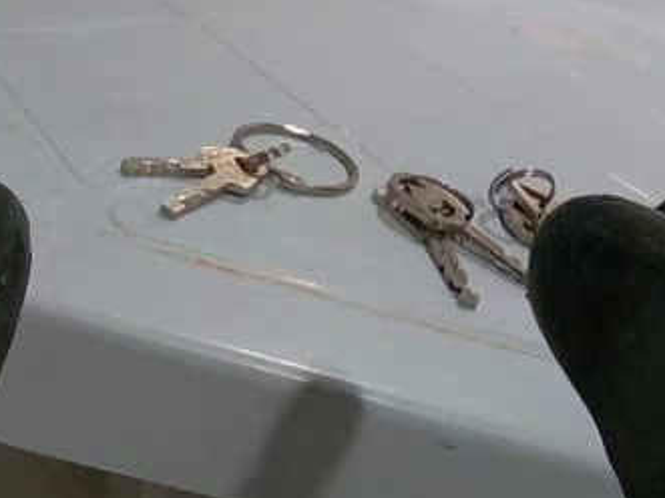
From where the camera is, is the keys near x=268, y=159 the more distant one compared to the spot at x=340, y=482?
yes
